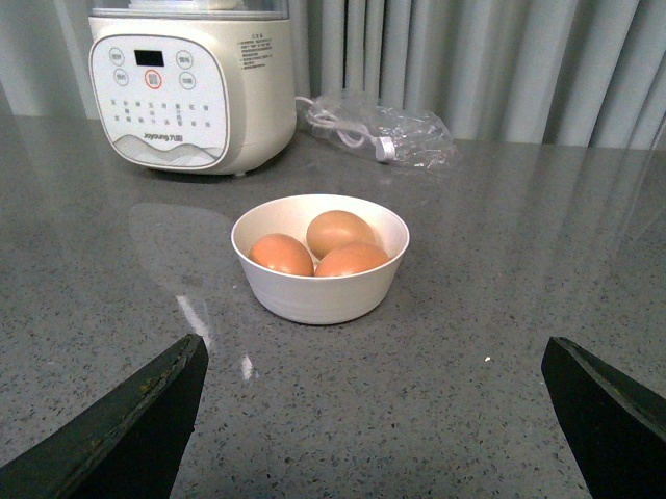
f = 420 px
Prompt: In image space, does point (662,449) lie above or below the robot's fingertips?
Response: In the camera image, point (662,449) is below the robot's fingertips.

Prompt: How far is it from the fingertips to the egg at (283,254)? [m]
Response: The fingertips are 0.17 m from the egg at (283,254).

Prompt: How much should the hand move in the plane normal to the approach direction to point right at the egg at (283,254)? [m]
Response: In the gripper's frame, pointing the fingers straight at the egg at (283,254) calls for a shift of 0.04 m to the left and 0.06 m down.

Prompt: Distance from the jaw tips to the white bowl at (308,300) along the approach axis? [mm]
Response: About 124 mm, forward only.

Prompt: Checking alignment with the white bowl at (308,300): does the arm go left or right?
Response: Left!

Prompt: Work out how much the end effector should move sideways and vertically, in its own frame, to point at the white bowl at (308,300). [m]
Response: The in-plane displacement from the gripper axis to the white bowl at (308,300) amounts to 0.02 m to the left and 0.08 m down.

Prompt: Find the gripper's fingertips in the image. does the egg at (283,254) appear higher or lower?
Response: The egg at (283,254) is higher in the image.

